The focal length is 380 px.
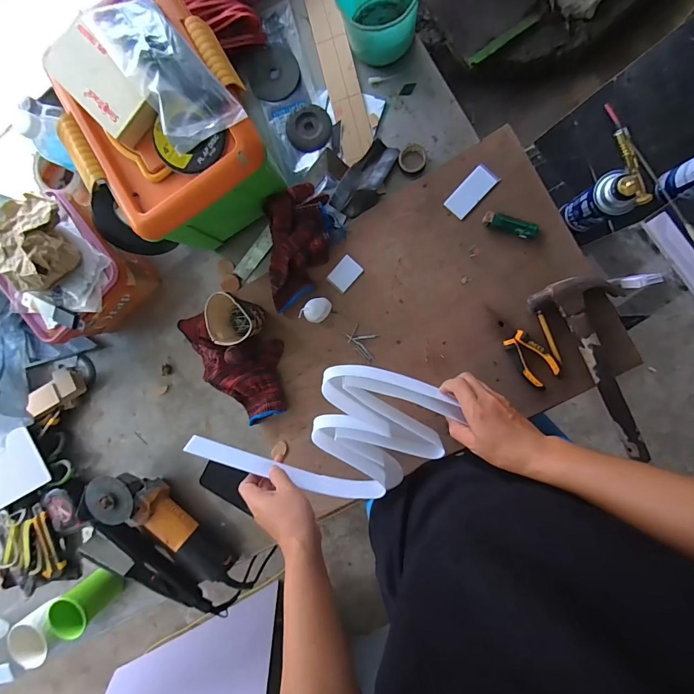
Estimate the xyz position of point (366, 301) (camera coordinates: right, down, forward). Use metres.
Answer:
(0.032, -0.076, 0.632)

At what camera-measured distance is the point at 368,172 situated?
2.000ft

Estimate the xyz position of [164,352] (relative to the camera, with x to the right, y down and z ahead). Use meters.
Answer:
(-0.343, 0.010, 0.713)

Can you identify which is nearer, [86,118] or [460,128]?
[86,118]

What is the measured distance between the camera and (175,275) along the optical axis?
70.4 cm

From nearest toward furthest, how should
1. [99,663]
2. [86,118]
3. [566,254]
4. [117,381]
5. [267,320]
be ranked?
1. [86,118]
2. [566,254]
3. [267,320]
4. [117,381]
5. [99,663]

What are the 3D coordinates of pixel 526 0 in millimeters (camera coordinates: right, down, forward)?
(519, -1002, 1093)

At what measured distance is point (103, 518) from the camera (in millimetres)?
656

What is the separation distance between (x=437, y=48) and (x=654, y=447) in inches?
58.89

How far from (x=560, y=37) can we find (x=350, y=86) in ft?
3.06

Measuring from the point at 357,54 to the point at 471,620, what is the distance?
0.75 m

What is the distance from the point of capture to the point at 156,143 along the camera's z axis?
0.48 m

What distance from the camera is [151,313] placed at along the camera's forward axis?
0.72 meters

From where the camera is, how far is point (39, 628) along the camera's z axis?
2.167 ft

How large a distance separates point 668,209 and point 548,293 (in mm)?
188

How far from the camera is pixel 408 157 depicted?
0.62 m

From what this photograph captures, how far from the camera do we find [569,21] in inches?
43.44

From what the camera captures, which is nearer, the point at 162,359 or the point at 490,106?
the point at 162,359

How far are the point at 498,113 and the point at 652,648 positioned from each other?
143.3 cm

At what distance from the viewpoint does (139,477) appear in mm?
717

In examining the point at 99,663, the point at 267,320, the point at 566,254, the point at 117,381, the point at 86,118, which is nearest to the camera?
the point at 86,118

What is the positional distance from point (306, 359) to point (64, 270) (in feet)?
1.28

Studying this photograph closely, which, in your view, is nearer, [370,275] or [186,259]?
[370,275]
